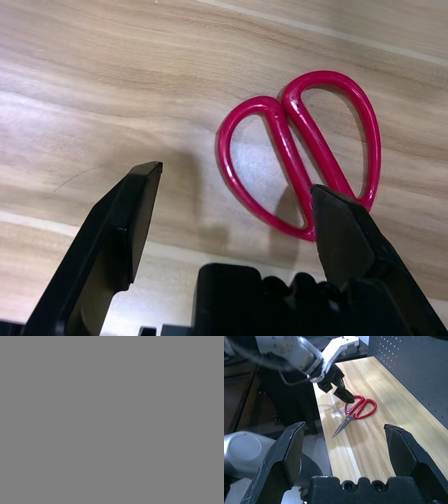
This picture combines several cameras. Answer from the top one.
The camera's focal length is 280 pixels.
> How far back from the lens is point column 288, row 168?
14.5 cm
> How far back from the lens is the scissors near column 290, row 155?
14.3 cm
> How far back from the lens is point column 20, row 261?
13.9 cm
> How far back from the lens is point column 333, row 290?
6.6 cm
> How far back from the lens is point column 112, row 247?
7.6 cm
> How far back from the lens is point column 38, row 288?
13.8 cm
